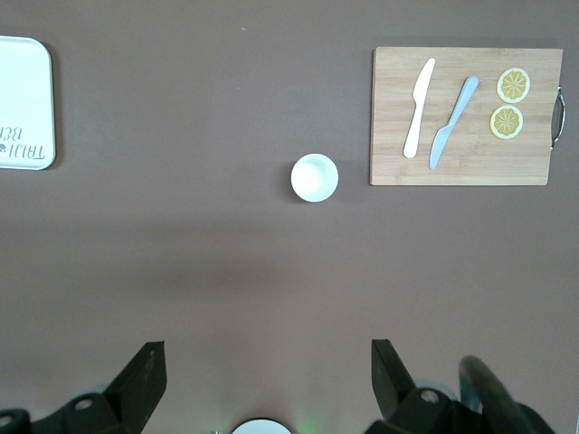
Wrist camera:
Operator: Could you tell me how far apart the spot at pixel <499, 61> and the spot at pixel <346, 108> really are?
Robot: about 27.9 centimeters
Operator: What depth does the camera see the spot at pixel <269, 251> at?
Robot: about 66.1 centimeters
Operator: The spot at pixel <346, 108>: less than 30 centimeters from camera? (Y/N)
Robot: N
